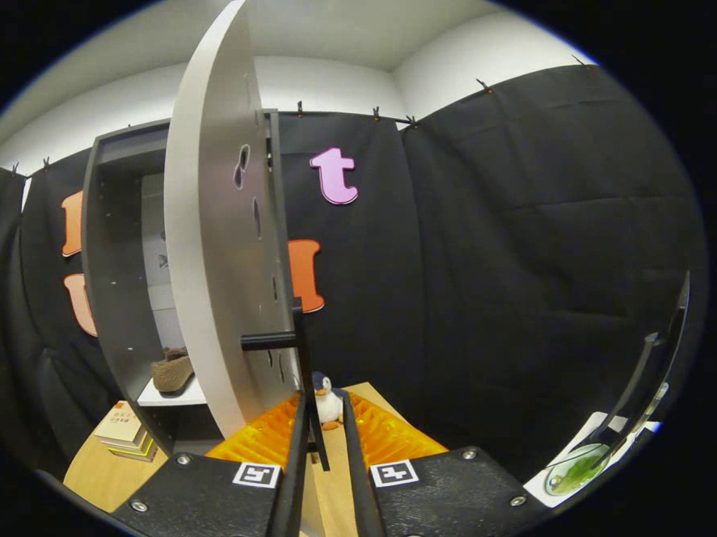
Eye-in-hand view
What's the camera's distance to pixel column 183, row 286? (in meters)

0.090

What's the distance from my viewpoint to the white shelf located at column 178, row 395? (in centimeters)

33.9

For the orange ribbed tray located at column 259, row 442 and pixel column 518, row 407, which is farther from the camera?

pixel column 518, row 407

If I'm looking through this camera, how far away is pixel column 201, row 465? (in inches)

2.0

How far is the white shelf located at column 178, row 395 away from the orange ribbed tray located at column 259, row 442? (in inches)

16.5

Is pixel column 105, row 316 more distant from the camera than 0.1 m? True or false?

true

